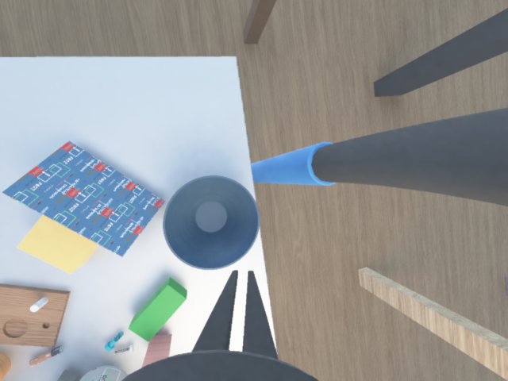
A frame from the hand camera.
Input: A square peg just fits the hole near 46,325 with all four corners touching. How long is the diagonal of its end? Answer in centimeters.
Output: 1.0
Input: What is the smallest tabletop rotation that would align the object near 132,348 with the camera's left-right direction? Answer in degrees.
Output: 5
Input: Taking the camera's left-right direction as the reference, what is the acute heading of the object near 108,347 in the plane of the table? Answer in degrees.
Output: 45
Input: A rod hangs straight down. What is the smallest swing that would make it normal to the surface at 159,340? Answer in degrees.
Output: 90
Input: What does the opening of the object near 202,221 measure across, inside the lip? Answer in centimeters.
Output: 14.7
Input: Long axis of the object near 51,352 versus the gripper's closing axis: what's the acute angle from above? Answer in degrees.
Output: 21
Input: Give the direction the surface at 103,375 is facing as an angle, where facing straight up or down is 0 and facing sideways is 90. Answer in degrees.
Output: 85
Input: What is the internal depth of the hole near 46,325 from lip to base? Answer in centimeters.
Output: 0.6
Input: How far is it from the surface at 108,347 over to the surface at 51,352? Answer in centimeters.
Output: 8.2
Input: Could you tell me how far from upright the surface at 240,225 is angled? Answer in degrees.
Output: 38
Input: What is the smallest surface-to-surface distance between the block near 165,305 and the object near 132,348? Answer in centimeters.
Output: 3.4
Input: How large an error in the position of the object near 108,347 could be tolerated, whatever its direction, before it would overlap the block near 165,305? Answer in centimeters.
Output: 2.8
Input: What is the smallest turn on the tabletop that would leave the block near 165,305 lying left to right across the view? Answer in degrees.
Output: 46
